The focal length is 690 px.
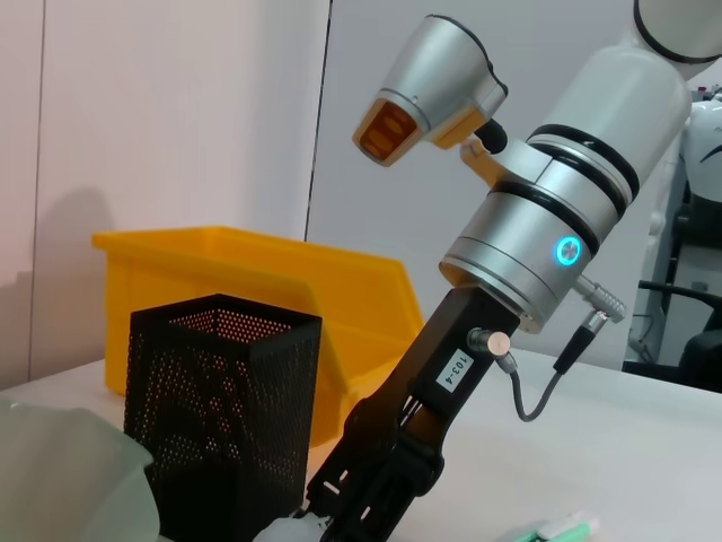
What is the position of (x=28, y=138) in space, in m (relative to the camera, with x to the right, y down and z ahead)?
(-0.235, -0.098, 0.503)

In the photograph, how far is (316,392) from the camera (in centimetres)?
41.0

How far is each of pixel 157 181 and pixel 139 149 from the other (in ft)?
0.119

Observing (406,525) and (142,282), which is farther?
(142,282)

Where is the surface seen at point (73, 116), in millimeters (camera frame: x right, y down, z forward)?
(-215, -121, 535)

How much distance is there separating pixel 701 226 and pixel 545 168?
81.48 inches

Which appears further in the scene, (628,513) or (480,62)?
(628,513)

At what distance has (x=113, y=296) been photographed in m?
0.487

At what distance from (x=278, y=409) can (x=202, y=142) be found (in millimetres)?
400

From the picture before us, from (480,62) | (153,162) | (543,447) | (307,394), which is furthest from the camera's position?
(153,162)

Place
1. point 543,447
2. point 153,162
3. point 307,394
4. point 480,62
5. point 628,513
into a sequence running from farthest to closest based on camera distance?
point 153,162
point 543,447
point 628,513
point 307,394
point 480,62

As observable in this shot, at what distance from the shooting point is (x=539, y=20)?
2.406 ft

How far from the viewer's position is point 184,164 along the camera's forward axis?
65.5 centimetres

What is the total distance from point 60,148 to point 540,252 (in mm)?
388

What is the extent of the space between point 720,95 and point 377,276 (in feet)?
6.365

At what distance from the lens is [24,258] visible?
519mm

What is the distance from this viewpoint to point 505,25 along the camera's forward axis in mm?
745

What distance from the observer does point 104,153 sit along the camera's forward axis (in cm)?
56.8

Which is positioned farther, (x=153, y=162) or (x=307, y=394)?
(x=153, y=162)

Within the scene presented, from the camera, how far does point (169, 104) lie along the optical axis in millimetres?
623

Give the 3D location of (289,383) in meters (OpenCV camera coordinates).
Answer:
(-0.032, 0.055, 0.345)

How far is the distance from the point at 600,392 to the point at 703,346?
659 millimetres

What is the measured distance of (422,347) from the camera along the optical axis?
1.042ft
